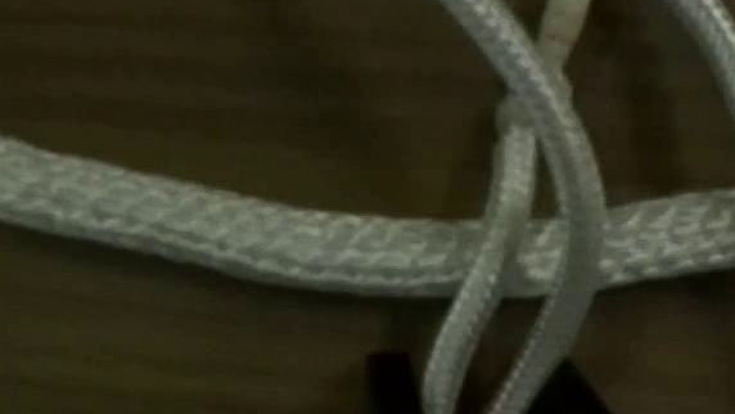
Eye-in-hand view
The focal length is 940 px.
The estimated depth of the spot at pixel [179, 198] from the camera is 16.3 centimeters.
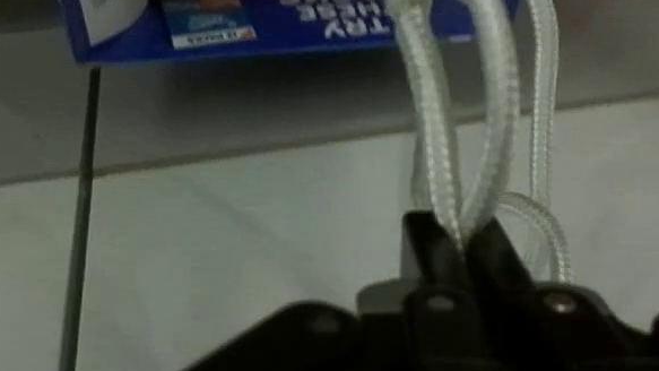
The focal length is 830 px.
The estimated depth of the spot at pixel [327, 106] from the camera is 48.0 centimeters.
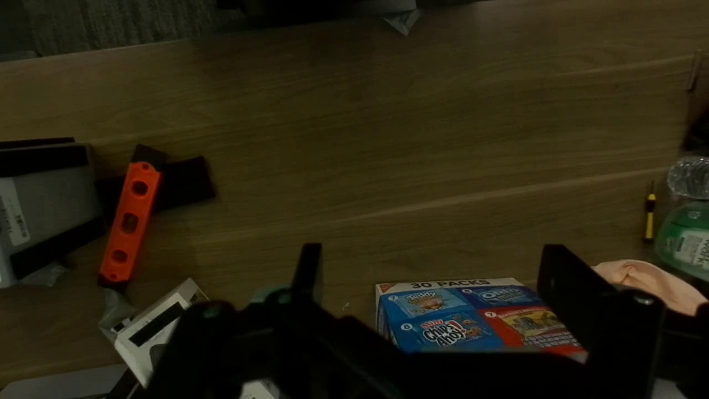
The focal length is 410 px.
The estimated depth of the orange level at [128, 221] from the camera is 59.0 centimeters.
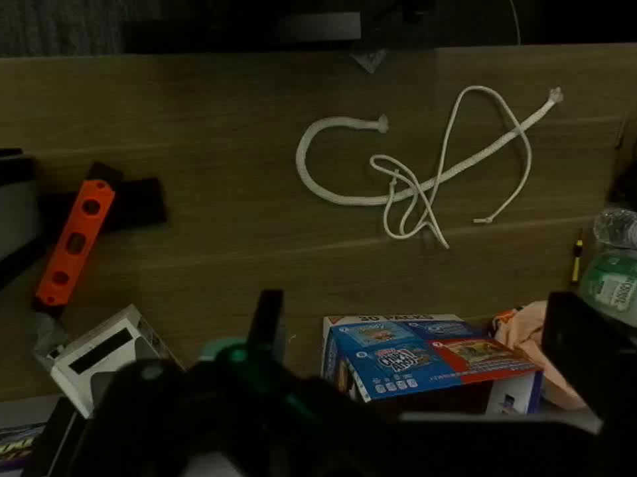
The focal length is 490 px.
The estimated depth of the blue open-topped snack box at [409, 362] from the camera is 64.5 centimeters.
